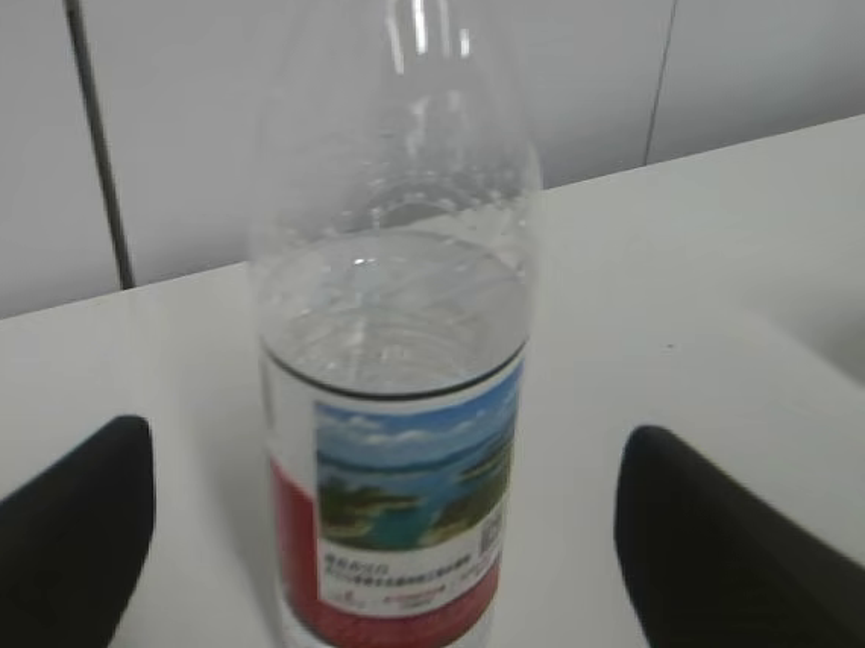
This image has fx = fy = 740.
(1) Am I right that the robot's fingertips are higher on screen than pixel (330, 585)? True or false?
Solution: true
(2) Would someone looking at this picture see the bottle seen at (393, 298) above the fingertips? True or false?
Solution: true
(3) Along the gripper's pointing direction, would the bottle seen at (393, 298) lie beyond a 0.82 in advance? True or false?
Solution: true
